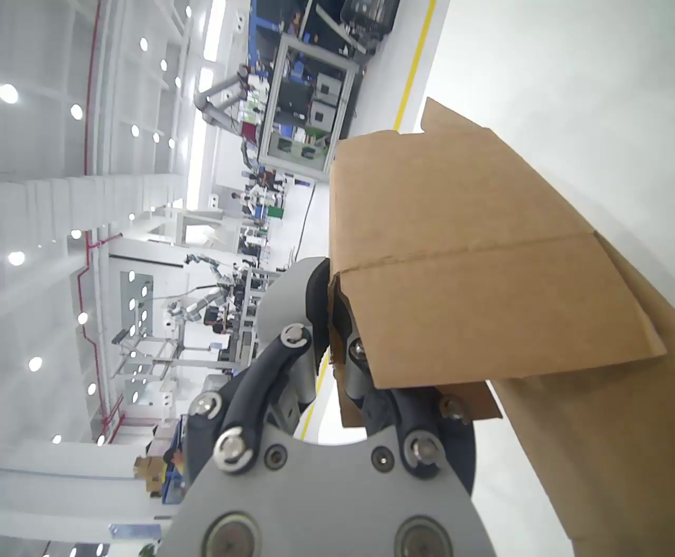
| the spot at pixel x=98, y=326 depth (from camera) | 6.0 metres |
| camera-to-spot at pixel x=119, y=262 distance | 6.4 metres |
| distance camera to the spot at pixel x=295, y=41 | 2.3 metres |
